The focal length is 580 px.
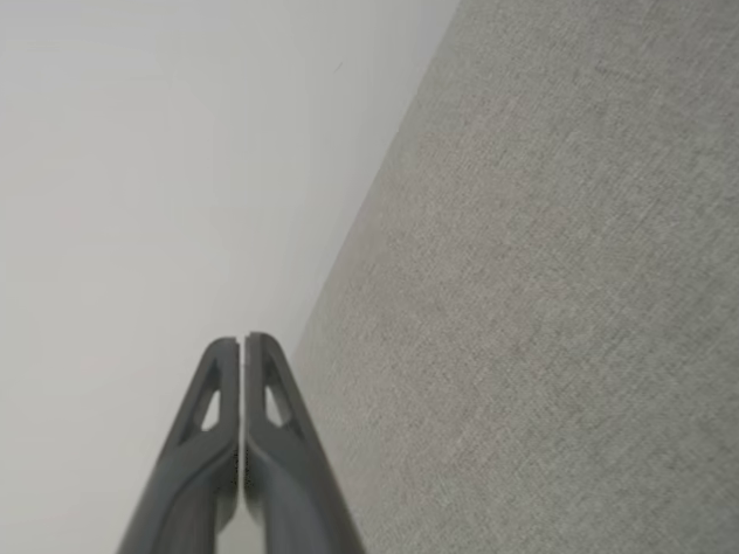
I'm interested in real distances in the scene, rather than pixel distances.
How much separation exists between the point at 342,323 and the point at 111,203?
0.29m

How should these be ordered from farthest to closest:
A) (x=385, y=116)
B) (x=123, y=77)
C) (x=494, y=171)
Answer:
(x=385, y=116)
(x=123, y=77)
(x=494, y=171)

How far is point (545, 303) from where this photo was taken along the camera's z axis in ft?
0.73

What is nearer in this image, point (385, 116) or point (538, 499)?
point (538, 499)

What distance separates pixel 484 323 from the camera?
250mm

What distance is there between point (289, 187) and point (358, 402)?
33.7 cm

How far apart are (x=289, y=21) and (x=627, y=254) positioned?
427 mm

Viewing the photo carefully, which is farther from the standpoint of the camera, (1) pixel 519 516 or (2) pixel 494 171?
(2) pixel 494 171

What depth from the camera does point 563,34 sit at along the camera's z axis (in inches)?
10.12

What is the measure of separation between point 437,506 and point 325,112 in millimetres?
429

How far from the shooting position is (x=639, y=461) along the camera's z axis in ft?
0.60

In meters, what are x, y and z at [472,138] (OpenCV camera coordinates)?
(0.049, -0.067, 0.297)

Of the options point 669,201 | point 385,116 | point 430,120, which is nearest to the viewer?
point 669,201

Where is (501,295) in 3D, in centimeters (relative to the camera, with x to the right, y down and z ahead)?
(5.0, 0.7, 24.6)

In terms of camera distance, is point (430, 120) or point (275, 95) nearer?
point (430, 120)

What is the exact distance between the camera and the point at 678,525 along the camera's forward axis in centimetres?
17.0

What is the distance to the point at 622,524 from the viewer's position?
0.18 m

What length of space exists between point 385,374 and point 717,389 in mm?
161

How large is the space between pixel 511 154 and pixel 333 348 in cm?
17.2

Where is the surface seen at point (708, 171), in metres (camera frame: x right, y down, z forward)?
(0.092, -0.030, 0.183)

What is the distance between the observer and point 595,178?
0.22m

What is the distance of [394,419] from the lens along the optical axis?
28.9 centimetres

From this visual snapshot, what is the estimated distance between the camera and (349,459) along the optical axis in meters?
0.32
